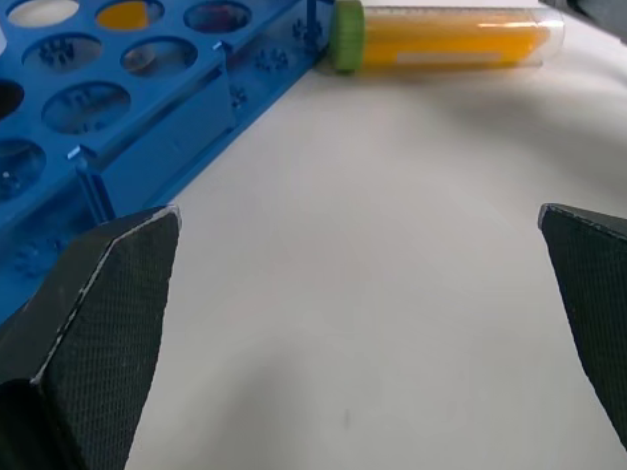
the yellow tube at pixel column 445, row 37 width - 1.2in
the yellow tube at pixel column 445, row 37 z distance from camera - 10.0in
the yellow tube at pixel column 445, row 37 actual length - 4.7in
